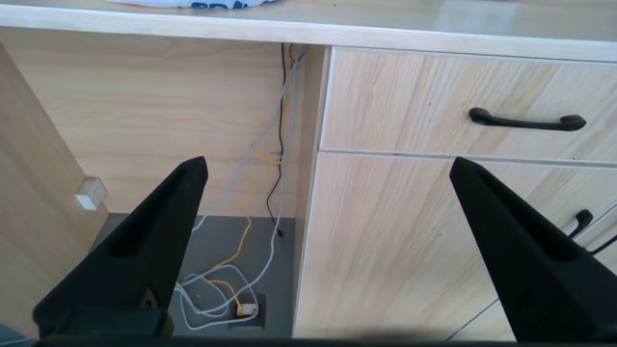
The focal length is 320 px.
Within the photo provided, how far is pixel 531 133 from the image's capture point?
1.183ft

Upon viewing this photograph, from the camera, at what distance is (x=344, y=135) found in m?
0.35

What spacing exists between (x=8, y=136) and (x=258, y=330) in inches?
31.53

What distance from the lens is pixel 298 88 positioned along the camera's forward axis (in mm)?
764

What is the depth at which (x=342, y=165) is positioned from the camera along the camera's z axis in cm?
38.7

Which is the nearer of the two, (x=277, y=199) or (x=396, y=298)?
(x=396, y=298)

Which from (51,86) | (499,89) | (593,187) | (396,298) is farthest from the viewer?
(51,86)

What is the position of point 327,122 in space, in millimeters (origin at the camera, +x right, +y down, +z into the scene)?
(21, -65, 341)

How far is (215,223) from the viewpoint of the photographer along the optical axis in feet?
3.70

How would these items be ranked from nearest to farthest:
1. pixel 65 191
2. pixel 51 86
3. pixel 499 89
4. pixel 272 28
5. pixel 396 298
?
pixel 272 28 → pixel 499 89 → pixel 396 298 → pixel 51 86 → pixel 65 191

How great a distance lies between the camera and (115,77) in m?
0.74

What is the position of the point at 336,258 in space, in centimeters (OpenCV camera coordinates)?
(4.9, 12.9, 53.7)

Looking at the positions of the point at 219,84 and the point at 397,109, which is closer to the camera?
the point at 397,109

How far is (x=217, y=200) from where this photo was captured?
1088 millimetres

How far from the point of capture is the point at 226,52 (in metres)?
0.69

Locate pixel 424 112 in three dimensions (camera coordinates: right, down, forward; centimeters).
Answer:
(12.5, -7.6, 33.5)

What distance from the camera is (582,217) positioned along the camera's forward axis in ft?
1.52

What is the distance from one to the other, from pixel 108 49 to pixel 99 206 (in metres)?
0.59

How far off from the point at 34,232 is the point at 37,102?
1.087 ft

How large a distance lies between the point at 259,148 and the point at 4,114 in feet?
1.91

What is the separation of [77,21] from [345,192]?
0.33 metres

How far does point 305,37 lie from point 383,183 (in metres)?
0.21

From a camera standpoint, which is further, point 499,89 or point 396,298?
point 396,298
